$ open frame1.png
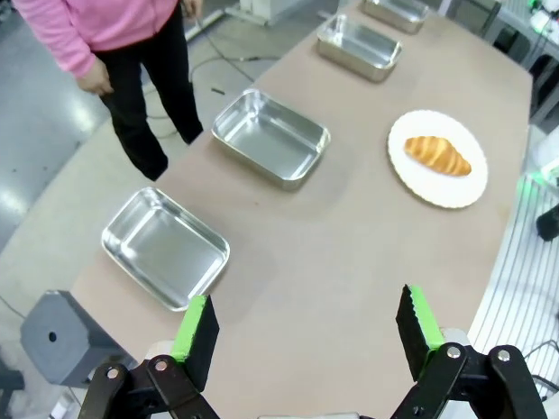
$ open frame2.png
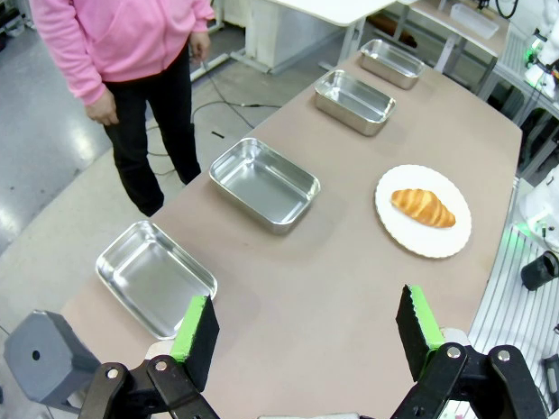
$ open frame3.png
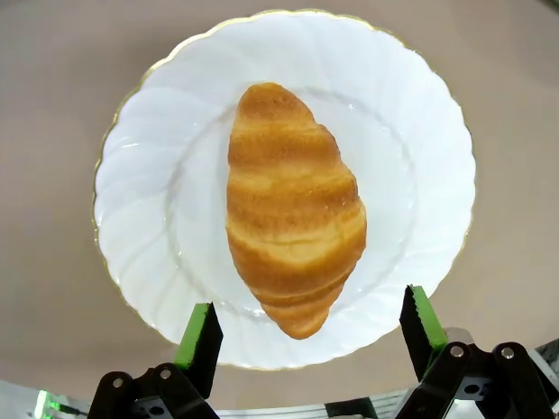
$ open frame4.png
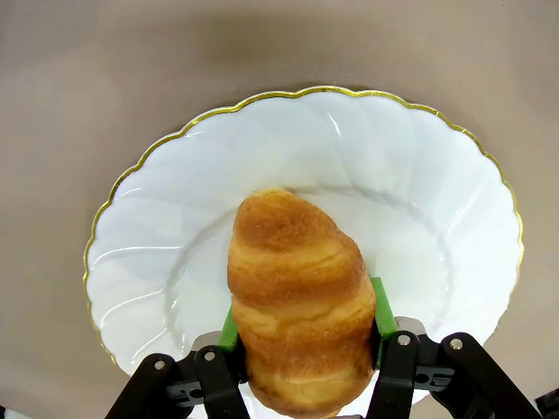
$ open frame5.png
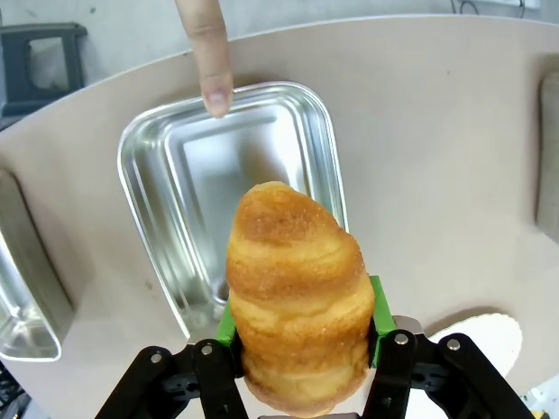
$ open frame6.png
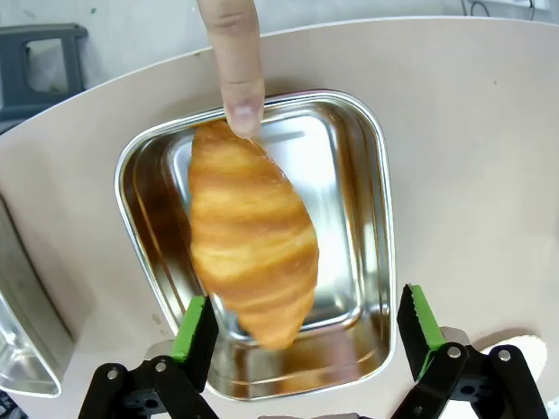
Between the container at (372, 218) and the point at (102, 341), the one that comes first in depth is the container at (372, 218).
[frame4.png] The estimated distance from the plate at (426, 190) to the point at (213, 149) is 8.1 cm.
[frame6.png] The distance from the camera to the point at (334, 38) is 17.2 cm.
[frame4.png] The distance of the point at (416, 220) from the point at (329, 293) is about 5.2 cm.
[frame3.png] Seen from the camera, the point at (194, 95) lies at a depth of 13.9 cm.
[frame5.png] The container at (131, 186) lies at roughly 18.5 cm from the camera.
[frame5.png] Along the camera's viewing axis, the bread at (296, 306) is 10.0 cm out.
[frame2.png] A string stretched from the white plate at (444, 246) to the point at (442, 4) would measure 160.4 cm.
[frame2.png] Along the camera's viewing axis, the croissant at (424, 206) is 60.1 cm out.
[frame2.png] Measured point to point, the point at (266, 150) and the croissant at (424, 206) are 32.9 cm apart.
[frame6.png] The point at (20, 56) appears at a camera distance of 61.0 cm.
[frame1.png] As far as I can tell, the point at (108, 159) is 162.5 cm from the camera.
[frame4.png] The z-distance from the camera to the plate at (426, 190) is 11.8 cm.
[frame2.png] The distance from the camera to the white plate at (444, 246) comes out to 58.7 cm.
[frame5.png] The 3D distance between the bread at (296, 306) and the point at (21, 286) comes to 33.4 cm.
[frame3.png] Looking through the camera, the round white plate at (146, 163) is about 14.9 cm away.
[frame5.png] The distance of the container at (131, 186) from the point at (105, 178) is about 6.9 cm.
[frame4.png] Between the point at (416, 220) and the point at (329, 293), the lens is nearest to the point at (329, 293).
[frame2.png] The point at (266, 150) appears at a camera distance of 62.2 cm.
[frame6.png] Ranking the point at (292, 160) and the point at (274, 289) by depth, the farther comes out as the point at (292, 160).
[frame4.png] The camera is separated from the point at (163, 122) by 11.5 cm.
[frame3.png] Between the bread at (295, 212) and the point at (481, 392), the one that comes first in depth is the point at (481, 392).
